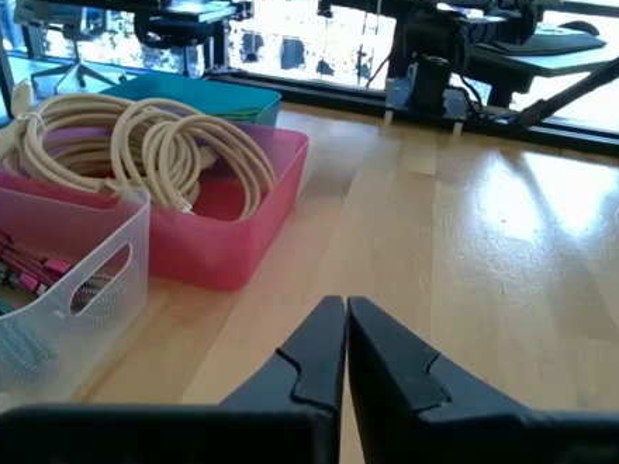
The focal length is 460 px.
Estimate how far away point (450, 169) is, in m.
0.579
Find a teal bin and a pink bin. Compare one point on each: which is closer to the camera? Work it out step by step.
Teal bin: pixel (237, 97), depth ≈ 57.7 cm
Pink bin: pixel (206, 248), depth ≈ 31.9 cm
Compare the depths: 31.9 < 57.7
Answer: pink bin
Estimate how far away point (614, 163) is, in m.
0.652
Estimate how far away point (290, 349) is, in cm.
7.6
